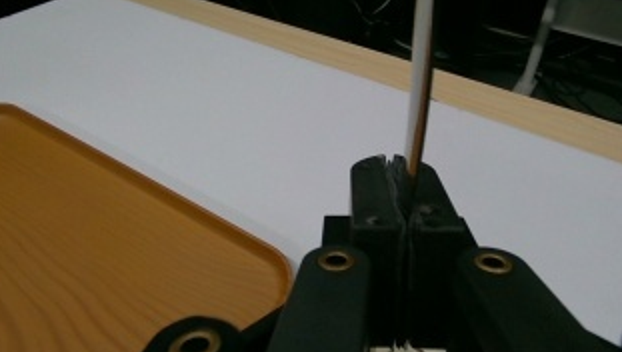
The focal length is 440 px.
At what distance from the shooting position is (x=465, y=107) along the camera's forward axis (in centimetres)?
44.6

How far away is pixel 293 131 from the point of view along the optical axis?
1.348 ft

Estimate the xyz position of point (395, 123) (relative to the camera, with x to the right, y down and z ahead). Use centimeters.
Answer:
(8.1, -5.1, 41.1)

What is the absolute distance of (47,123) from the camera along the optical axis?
415 mm

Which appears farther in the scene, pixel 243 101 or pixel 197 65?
pixel 197 65

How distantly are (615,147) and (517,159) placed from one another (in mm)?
122

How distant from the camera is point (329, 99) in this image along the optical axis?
0.444 meters

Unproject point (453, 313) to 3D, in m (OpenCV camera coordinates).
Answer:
(0.024, 0.023, 0.073)

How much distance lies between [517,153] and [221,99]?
29.3 cm

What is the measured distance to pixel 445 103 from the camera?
45.0cm

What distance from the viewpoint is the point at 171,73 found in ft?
1.617

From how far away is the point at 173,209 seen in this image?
1.126 feet

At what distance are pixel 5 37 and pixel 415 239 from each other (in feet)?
2.187

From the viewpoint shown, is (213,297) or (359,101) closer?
(213,297)

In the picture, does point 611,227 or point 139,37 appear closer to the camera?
point 611,227

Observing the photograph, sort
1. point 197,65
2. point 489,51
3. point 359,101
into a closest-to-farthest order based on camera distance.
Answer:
point 359,101
point 197,65
point 489,51

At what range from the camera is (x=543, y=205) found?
1.081 feet

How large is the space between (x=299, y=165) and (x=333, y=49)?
23.1 cm

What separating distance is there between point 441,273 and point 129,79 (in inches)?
19.07

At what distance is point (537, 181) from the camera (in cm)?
34.8

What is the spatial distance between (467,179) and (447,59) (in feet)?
4.689

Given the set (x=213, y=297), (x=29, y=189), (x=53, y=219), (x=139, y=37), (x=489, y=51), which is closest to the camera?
(x=213, y=297)

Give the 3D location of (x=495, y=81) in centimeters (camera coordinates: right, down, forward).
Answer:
(73.2, -37.8, 166.0)
